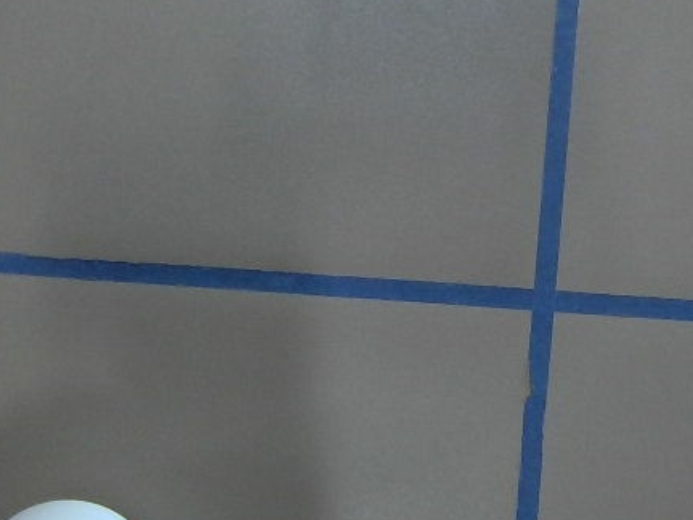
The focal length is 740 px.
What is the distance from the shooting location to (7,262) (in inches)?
13.75

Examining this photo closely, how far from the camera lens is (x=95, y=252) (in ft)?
1.139

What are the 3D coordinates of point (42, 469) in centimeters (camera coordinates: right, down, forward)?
(-14.2, 9.8, 35.1)

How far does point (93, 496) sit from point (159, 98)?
188 millimetres

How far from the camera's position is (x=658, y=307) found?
0.337 meters

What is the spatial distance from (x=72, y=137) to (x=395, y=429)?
20.1 centimetres

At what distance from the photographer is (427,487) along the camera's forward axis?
1.128ft

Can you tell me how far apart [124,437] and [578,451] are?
0.211 metres

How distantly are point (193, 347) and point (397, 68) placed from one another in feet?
0.524

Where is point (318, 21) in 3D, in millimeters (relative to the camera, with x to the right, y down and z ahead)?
(-13, -109, 341)

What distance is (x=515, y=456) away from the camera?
0.342 metres

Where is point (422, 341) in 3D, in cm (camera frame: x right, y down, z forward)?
(3.5, 3.7, 34.2)

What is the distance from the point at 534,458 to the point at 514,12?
0.674ft

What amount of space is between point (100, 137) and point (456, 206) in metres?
0.167

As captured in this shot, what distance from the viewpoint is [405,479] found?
344 millimetres

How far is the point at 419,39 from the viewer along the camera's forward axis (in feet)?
1.111

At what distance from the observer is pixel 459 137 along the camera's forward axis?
339mm

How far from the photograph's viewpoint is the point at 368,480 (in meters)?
0.345
